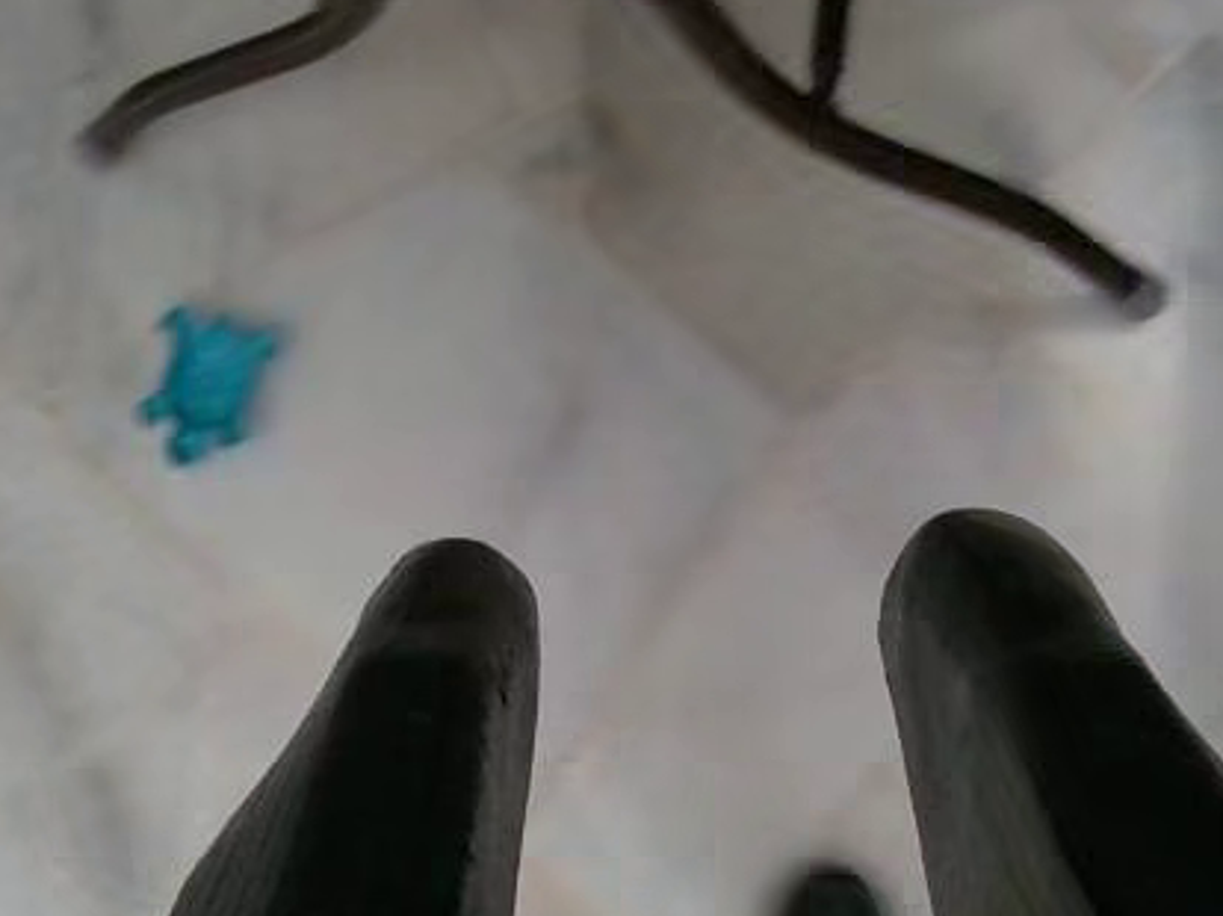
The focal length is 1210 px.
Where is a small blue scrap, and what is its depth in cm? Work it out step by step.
Position in the image: (217, 356)
Edge pixels: (179, 465), (227, 313)
Apparent size = √((227 - 179)² + (465 - 313)²) = 159 px
Actual size ≈ 9.6 cm
Depth = focal length × actual size / apparent size = 1210 × 9.6 / 159 = 73.1 cm
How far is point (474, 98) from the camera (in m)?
0.736
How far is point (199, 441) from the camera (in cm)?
70.8
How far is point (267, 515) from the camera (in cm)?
70.1
